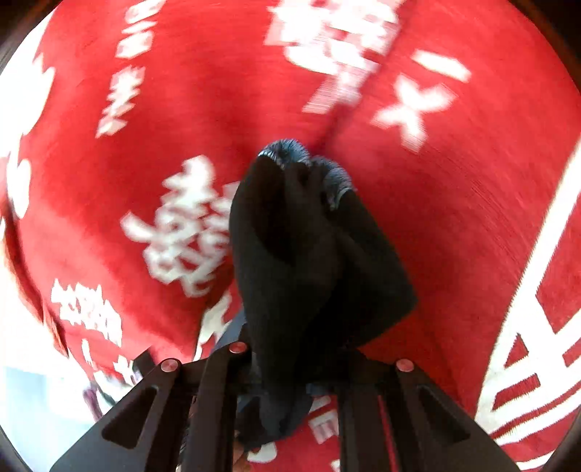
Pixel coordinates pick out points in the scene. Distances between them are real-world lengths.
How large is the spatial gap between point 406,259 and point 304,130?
0.531 feet

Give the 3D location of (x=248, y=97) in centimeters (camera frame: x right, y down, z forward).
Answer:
(-3.9, -15.9, 19.5)

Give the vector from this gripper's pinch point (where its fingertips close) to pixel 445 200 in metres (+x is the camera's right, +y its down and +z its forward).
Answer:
(0.122, -0.073, 0.008)

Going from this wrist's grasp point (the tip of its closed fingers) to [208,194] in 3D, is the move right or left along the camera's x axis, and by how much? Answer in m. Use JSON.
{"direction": "left", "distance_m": 0.094}

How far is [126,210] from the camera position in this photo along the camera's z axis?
9.70 inches

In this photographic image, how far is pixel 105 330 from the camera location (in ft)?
1.465

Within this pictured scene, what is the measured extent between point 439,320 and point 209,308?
0.332 metres

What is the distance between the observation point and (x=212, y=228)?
0.901ft

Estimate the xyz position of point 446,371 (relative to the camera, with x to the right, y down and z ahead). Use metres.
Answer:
(0.121, 0.093, 0.116)

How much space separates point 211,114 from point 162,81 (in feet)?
0.272

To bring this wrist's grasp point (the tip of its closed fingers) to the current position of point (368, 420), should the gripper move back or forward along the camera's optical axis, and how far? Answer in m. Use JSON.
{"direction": "back", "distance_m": 0.082}

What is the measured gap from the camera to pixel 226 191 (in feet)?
0.839

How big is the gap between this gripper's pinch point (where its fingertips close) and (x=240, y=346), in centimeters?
5.0

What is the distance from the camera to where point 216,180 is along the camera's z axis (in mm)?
247

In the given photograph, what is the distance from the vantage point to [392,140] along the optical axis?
17.0cm

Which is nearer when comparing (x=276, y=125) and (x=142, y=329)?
(x=276, y=125)

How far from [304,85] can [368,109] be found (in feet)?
0.225

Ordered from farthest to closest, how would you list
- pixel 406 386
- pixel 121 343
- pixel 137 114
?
pixel 121 343, pixel 137 114, pixel 406 386

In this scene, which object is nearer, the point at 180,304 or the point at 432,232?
the point at 432,232

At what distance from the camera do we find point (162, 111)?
196 mm

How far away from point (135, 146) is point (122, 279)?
22.7 cm

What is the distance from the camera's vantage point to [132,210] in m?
0.248

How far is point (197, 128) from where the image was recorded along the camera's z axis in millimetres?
214

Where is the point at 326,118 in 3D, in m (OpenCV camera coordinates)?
(0.043, -0.136, 0.202)

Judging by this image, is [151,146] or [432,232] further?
[151,146]

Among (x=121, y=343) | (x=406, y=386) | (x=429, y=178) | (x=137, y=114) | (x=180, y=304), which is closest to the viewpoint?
(x=406, y=386)

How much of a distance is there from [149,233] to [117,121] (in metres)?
0.163
